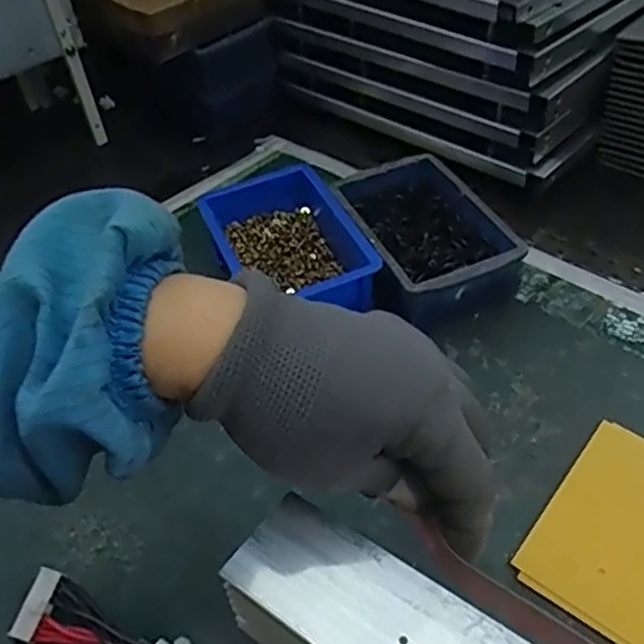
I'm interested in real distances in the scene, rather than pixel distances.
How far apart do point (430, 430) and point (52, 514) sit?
27.0cm

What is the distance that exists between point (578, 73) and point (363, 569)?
1.446 ft

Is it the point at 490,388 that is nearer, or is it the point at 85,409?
the point at 85,409

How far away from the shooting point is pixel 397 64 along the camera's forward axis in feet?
2.153

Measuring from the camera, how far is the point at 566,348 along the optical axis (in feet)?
1.547

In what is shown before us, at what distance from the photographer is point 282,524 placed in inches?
10.92

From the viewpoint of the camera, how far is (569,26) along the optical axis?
50.8cm

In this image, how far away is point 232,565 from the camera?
26.6 centimetres

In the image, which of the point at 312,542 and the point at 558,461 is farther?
the point at 558,461

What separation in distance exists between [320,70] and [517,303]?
342mm

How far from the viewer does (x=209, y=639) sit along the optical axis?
14.31 inches

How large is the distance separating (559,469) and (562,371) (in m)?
0.081

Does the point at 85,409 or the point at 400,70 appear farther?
the point at 400,70

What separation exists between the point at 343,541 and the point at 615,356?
279 millimetres

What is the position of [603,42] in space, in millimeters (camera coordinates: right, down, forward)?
(226, -225, 547)

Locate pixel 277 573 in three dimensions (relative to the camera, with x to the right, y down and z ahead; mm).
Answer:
(-17, 97, 263)

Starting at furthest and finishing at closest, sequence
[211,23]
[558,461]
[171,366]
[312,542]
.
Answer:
[211,23]
[558,461]
[312,542]
[171,366]

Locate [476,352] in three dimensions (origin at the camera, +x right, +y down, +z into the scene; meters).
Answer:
(0.108, 0.021, 0.475)

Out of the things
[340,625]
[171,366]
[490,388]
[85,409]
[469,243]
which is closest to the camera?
[85,409]

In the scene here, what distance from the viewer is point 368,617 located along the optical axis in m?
0.247

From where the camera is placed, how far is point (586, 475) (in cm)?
39.6

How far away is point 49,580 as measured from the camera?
14.48 inches

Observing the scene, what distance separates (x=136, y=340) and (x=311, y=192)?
0.369 meters
